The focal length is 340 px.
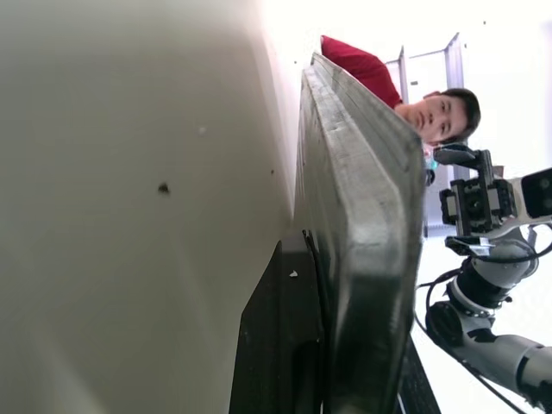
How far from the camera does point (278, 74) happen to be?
0.260 metres

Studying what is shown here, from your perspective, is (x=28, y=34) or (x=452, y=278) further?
(x=452, y=278)

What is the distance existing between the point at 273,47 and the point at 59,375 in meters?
0.241

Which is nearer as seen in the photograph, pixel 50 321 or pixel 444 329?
pixel 50 321

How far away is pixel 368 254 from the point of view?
0.064m

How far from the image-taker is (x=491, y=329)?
445 mm

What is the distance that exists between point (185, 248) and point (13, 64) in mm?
68

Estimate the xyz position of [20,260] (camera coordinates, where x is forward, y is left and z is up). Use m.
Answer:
(0.064, 0.049, -0.010)

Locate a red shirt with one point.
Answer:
(349, 60)

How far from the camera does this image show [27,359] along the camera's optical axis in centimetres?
6.4

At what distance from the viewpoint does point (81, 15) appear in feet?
0.270

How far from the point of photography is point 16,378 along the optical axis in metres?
0.062

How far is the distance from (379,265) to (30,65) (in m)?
0.081

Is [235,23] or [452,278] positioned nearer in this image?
[235,23]

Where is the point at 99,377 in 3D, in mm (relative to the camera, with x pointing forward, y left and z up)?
(80, 42, -40)

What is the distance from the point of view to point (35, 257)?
0.220 feet

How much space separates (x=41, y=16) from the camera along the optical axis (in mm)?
72
